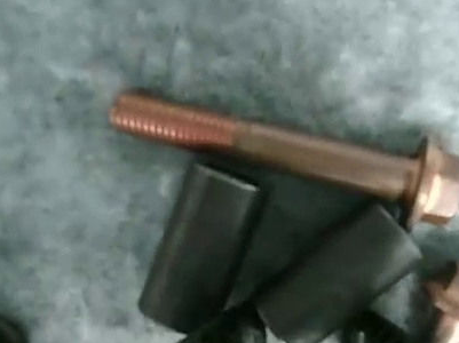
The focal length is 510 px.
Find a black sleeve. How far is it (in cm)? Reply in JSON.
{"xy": [335, 277], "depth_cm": 11.6}
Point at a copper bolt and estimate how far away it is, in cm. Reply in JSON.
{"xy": [292, 154], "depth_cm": 11.5}
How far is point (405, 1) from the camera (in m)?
0.117
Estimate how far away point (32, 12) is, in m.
0.118
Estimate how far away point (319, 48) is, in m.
0.119
